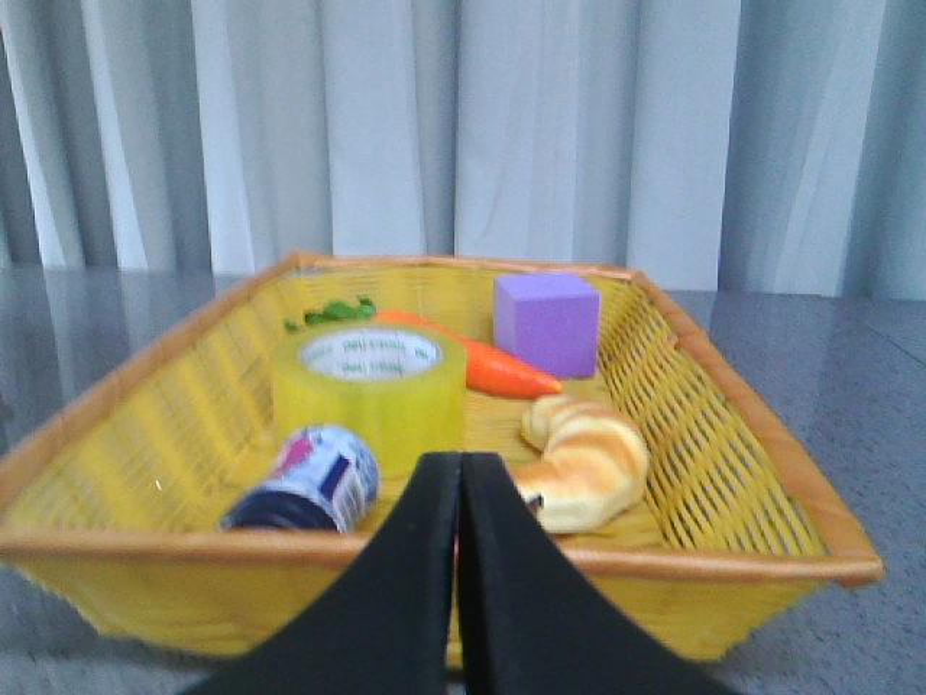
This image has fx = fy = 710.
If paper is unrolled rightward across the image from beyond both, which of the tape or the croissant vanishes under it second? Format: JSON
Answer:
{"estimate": "the croissant"}
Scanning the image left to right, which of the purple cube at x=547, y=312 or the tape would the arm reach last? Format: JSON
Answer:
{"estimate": "the purple cube"}
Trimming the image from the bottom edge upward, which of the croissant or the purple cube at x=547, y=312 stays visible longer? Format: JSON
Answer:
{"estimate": "the purple cube"}
